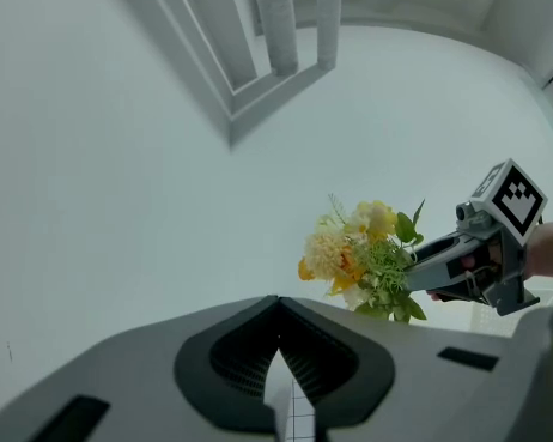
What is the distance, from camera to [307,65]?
29.26 inches

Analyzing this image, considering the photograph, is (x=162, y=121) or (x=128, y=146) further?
(x=162, y=121)

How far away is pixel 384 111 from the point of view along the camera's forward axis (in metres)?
0.631

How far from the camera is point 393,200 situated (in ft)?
1.860

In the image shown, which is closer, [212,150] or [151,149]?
[151,149]

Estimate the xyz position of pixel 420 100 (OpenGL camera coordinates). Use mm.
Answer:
(686, 568, -612)

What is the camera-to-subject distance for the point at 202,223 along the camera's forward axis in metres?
0.475

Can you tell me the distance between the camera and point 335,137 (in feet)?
2.118

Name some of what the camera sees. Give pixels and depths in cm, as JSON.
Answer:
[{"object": "flowers", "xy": [366, 255], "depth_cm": 18.4}]

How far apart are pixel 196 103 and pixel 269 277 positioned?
60.3 centimetres

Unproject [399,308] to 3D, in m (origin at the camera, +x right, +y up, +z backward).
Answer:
(0.138, -0.101, -0.171)

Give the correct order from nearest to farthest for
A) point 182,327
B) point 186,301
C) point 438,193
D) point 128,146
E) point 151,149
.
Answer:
1. point 182,327
2. point 128,146
3. point 151,149
4. point 186,301
5. point 438,193

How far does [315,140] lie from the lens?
65.7 cm

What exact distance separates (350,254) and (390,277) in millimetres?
53

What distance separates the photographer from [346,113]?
65.7cm

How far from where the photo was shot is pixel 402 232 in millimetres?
179

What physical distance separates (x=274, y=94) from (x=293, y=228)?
63.5 cm

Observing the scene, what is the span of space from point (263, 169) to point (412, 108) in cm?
73.4
